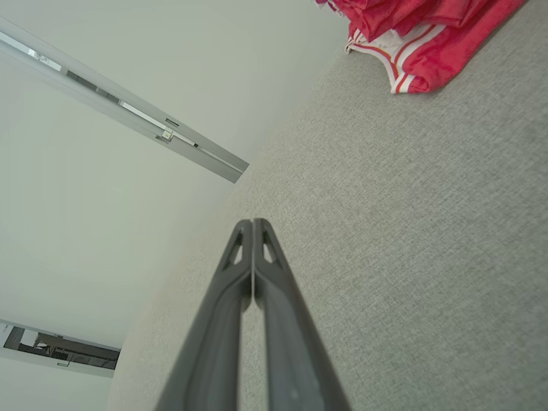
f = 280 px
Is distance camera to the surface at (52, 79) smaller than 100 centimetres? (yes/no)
yes

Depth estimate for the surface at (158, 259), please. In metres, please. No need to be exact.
approx. 0.95 metres

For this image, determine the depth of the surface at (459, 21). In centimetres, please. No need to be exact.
approx. 20 centimetres

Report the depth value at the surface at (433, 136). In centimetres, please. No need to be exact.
approx. 20 centimetres

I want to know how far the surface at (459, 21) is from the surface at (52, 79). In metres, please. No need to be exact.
approx. 0.76 metres

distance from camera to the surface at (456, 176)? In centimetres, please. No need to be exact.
approx. 18 centimetres

